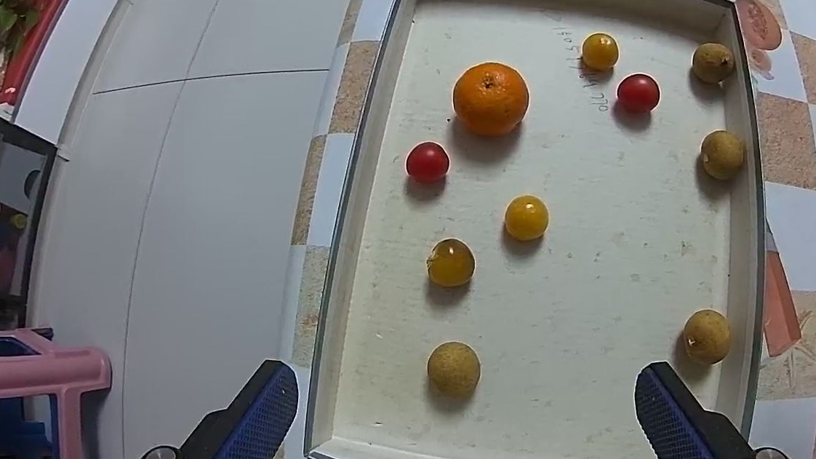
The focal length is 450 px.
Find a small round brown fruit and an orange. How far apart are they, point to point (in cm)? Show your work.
Small round brown fruit: at (454, 368), depth ~ 19.5 cm
Orange: at (491, 96), depth ~ 20.9 cm
Difference in the image plane ~ 12.8 cm
Depth difference = 20.9 - 19.5 = 1.4 cm
Distance = sqrt(difference in the image plane**2 + depth difference**2) = sqrt(12.8**2 + 1.4**2) = 12.9 cm
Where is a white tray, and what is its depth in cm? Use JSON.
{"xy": [644, 240], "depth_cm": 22.3}
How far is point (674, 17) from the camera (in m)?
0.25
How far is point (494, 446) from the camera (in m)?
0.21
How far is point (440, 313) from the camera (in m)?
0.22
